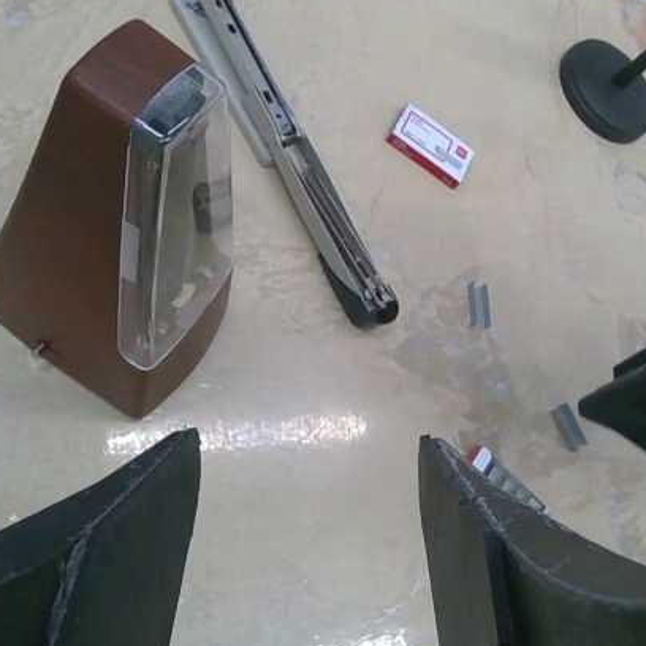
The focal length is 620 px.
**Question:** From fingertips to the silvery metal magazine channel at (200, 2), what's the distance? I need it in cm. Round it. Return JSON.
**Answer:** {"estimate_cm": 40}

**Question:** At what distance from the camera does the brown wooden metronome at (113, 260) appear? I need it in cm. Round it. Return JSON.
**Answer:** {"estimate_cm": 23}

**Question:** what sideways move puts the gripper in line with the brown wooden metronome at (113, 260)? I need it in cm. Round it. Return JSON. Count right as positive.
**Answer:** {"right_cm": -8}

